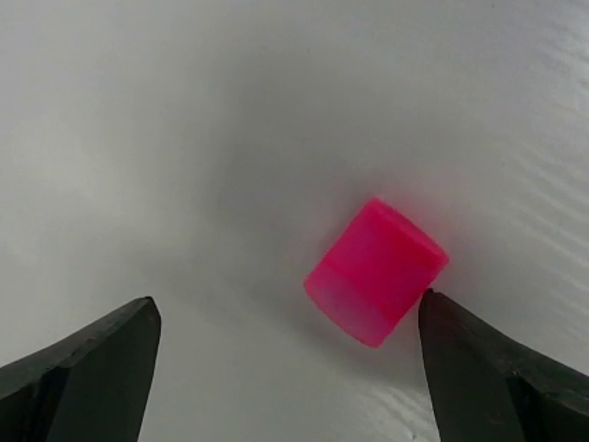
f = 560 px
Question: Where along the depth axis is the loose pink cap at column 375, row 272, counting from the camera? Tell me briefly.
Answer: Estimated at 143 mm.

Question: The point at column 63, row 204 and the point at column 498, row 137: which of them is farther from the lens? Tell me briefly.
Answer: Looks like the point at column 63, row 204.

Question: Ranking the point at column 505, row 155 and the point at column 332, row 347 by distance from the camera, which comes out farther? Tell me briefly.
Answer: That's the point at column 332, row 347.

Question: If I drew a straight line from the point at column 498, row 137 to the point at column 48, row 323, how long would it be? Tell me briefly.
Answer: Around 157 mm, point to point.

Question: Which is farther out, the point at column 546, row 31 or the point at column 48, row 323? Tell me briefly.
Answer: The point at column 48, row 323 is further.

